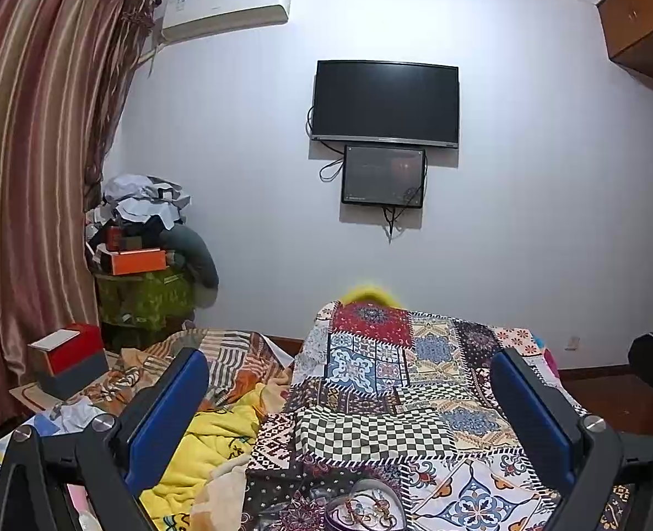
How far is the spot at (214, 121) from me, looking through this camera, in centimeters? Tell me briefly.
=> From the viewpoint of this photo, the spot at (214, 121) is 174.2 cm away.
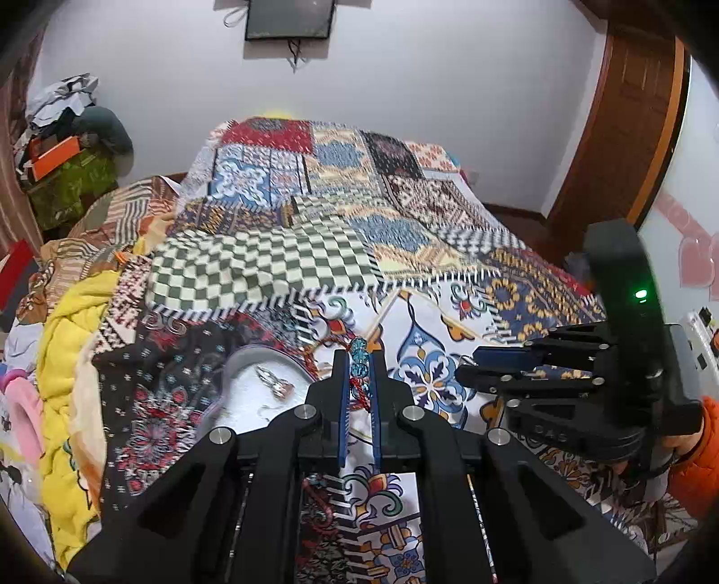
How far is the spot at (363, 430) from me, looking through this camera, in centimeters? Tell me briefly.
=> From the viewpoint of this photo, the spot at (363, 430) is 19.1 cm away.
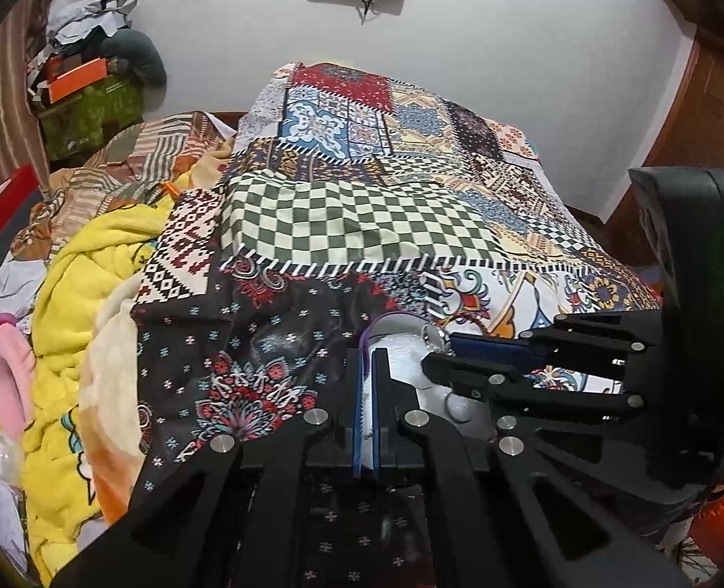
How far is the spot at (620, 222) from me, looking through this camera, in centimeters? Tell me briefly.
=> From the viewpoint of this photo, the spot at (620, 222) is 153.1 cm away.
